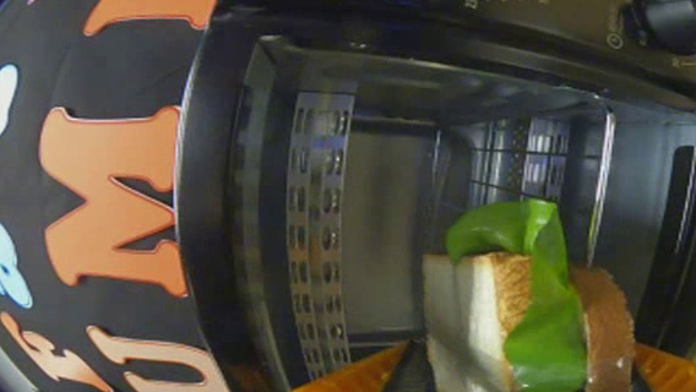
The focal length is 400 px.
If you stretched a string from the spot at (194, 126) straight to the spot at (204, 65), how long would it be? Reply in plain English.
The distance separating the spot at (194, 126) and the spot at (204, 65) is roughly 1.9 centimeters.
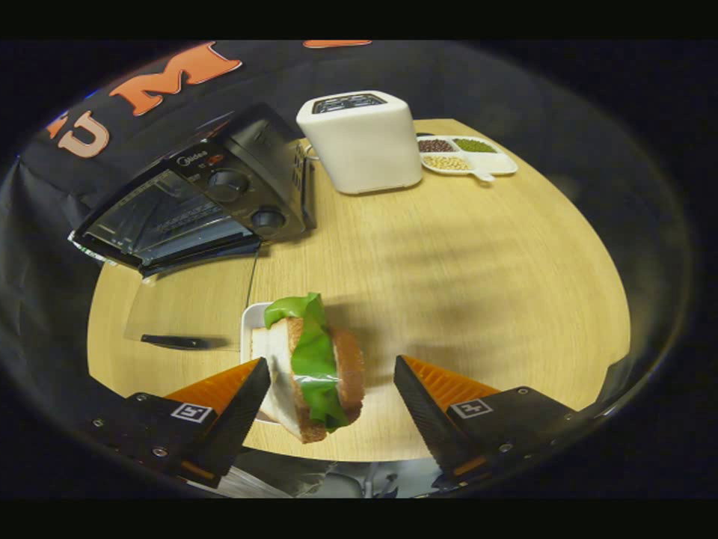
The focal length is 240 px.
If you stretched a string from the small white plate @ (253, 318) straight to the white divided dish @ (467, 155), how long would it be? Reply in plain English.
The distance separating the small white plate @ (253, 318) and the white divided dish @ (467, 155) is roughly 43.4 centimeters.
